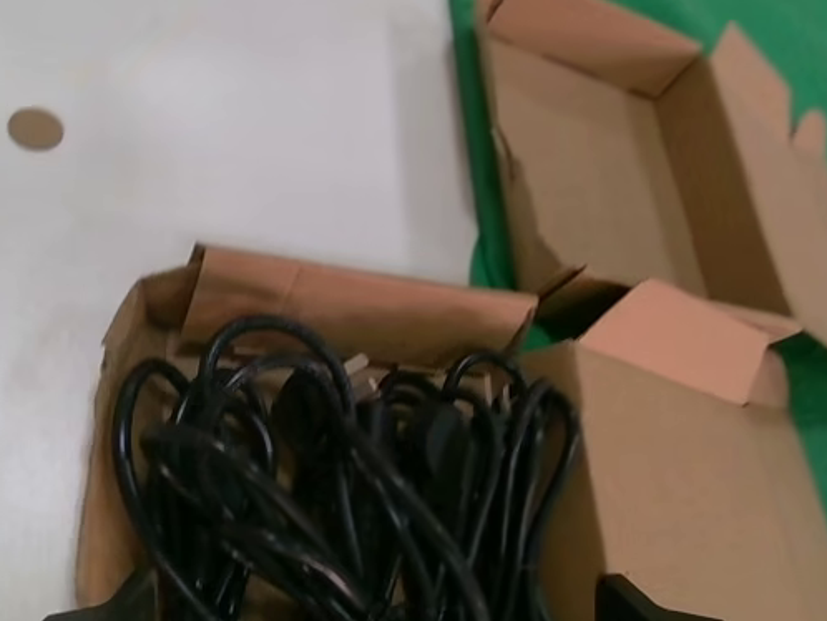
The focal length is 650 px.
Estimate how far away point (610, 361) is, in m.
0.355
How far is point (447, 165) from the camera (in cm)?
42.2
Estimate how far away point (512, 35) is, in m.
0.485
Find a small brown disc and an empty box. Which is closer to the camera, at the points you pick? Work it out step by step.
Small brown disc: pixel (34, 130), depth: about 32.3 cm
Empty box: pixel (590, 171), depth: about 47.1 cm
Comparison: 32.3 < 47.1
Closer: small brown disc
